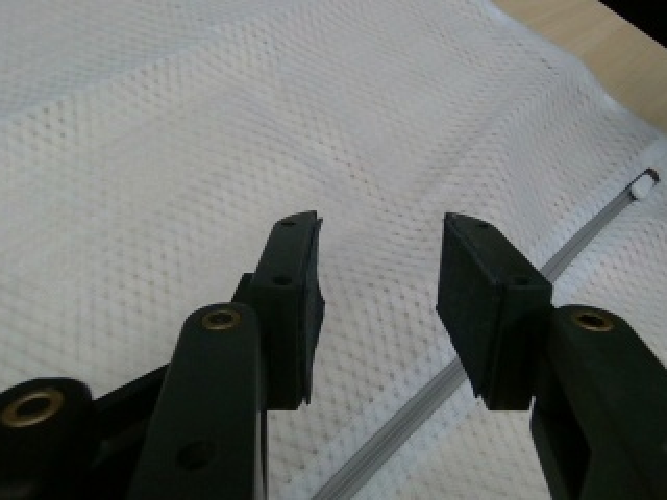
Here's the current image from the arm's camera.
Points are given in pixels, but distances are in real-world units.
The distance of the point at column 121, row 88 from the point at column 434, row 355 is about 8.1 inches.
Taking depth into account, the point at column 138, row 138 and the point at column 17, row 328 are 3.9 inches apart.
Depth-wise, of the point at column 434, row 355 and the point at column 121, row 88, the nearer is the point at column 434, row 355.
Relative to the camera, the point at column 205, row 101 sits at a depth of 9.5 inches.
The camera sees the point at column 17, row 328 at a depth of 6.9 inches.
